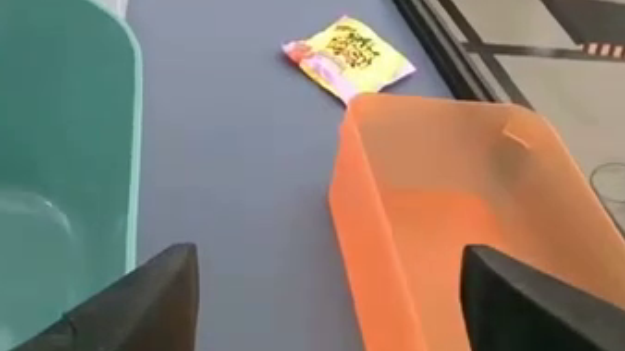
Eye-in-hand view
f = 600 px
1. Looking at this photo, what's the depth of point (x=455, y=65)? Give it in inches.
19 inches.
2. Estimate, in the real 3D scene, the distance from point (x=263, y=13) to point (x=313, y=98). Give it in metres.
0.10 metres.
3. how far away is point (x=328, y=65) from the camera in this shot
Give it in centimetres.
44 centimetres.
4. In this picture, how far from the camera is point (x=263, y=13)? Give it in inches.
19 inches.
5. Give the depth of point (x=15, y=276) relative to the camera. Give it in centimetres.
27 centimetres.
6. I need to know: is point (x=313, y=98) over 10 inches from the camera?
Yes.
